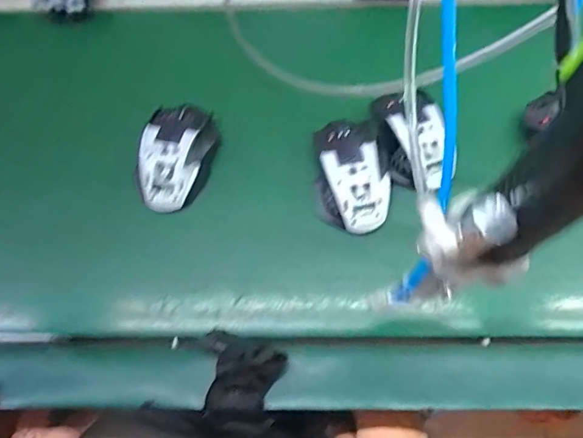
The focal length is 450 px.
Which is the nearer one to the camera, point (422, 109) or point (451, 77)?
point (451, 77)

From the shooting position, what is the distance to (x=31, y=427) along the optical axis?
18.06 inches

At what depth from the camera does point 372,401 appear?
1.245ft

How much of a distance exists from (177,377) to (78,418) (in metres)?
0.186

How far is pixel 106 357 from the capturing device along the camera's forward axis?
1.298ft

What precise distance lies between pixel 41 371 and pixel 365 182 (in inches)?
13.21

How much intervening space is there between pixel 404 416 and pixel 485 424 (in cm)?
67.4

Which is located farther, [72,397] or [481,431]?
[481,431]

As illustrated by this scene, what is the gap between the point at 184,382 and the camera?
37.1cm

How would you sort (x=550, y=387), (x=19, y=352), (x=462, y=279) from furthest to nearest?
(x=19, y=352) → (x=550, y=387) → (x=462, y=279)

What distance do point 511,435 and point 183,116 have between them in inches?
39.65

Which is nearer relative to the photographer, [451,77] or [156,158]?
[451,77]

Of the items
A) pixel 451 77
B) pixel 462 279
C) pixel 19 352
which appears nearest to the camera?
pixel 451 77

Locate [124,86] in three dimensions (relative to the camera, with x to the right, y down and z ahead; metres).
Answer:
(-0.248, -0.196, 0.664)

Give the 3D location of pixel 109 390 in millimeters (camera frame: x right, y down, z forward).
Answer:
(-151, 143, 373)

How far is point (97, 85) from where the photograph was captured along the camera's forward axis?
0.561 meters

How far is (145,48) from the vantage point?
25.33 inches

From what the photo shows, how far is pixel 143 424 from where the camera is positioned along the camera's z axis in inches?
21.40

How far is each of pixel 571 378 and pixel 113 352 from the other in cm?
38.8

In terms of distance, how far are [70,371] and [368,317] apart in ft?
0.896

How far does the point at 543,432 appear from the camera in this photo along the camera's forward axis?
100.3cm

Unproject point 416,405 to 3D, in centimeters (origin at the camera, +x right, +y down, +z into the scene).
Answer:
(10.5, 15.7, 37.5)

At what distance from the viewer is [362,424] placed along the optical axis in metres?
0.450
